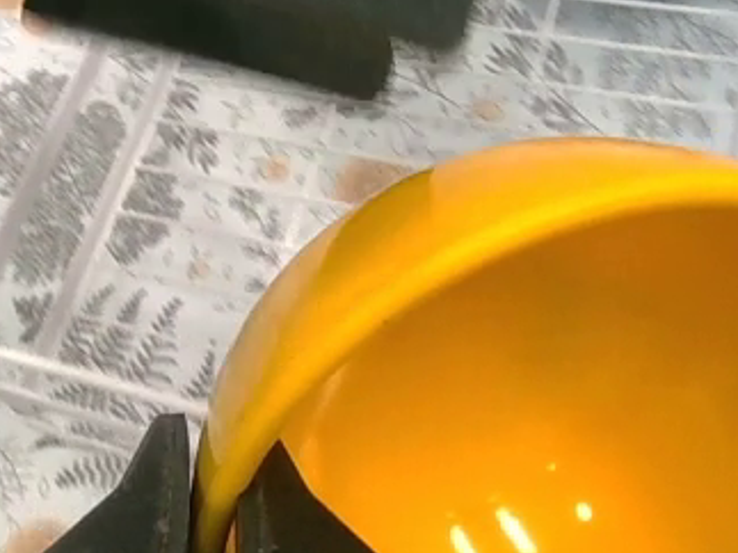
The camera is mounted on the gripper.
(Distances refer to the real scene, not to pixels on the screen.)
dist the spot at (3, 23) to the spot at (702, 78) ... 15.4 in.
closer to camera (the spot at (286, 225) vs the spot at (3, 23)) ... The spot at (286, 225).
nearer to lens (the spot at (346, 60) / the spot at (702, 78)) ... The spot at (346, 60).
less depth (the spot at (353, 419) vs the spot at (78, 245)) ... The spot at (353, 419).
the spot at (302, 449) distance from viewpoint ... 6.4 in.
